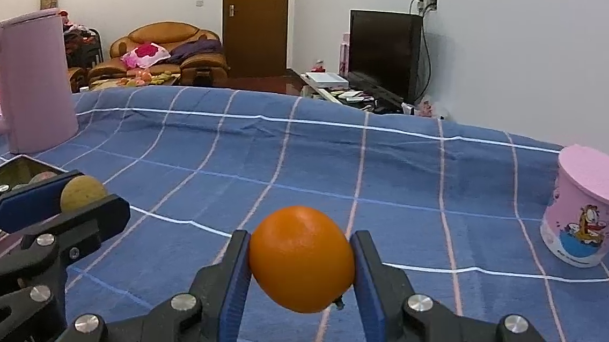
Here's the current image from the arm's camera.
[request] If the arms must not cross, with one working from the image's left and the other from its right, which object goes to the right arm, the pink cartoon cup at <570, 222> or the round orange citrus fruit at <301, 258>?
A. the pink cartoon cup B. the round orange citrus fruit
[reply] A
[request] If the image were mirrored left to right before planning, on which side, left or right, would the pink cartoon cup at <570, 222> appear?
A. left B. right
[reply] A
